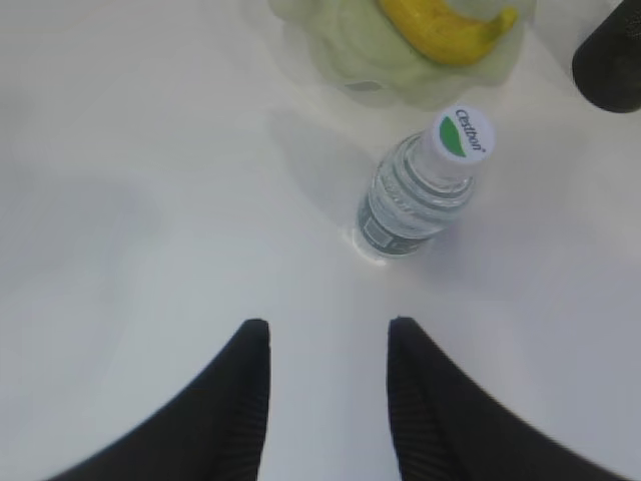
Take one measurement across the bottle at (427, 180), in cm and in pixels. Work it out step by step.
True span ~ 5.7 cm
Edge pixels: (398, 145), (457, 217)
Span in pixels = sqrt((457 - 398)**2 + (217 - 145)**2) = 93 px
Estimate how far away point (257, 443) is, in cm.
10.3
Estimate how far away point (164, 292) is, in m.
0.379
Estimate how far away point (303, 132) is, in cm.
42.2
